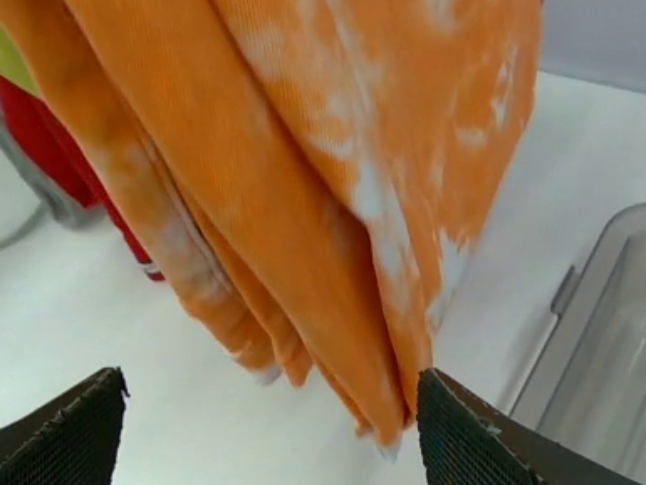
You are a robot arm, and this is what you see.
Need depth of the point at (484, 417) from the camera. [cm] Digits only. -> 11.2
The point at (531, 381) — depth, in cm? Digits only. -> 36.0
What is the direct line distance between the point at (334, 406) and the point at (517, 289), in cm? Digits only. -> 17.0
